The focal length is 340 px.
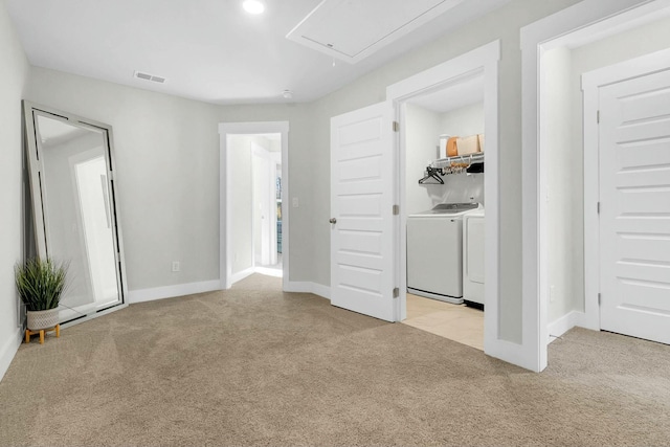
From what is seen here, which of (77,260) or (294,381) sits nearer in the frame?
(294,381)

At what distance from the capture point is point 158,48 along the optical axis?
112 inches

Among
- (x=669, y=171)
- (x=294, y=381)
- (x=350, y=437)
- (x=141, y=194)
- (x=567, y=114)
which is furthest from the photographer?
(x=141, y=194)

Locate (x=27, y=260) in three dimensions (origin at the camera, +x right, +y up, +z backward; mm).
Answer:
(-2495, -298, -2773)

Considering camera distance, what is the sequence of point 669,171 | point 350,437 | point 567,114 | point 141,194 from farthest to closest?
point 141,194 → point 567,114 → point 669,171 → point 350,437

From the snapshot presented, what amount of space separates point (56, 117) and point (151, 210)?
47.9 inches

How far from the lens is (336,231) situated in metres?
3.59

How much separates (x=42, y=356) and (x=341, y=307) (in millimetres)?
2371

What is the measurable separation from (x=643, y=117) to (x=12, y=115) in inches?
182

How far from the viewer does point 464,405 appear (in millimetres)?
1696

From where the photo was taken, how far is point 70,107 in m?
3.32

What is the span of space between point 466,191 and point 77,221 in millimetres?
4310

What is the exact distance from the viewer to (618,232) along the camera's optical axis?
8.85 ft

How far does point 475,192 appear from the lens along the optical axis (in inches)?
172

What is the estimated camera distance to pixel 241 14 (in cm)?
235

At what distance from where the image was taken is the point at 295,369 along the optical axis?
2.11m

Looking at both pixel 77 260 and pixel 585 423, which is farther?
pixel 77 260

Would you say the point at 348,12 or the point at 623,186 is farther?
the point at 623,186

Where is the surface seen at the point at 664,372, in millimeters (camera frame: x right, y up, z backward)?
(1985, -896, -2059)

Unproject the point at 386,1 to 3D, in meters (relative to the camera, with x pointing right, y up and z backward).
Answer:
(0.32, 1.37, -2.11)

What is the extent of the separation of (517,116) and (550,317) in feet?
5.24

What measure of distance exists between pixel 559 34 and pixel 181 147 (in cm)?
378

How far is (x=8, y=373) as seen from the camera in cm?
203
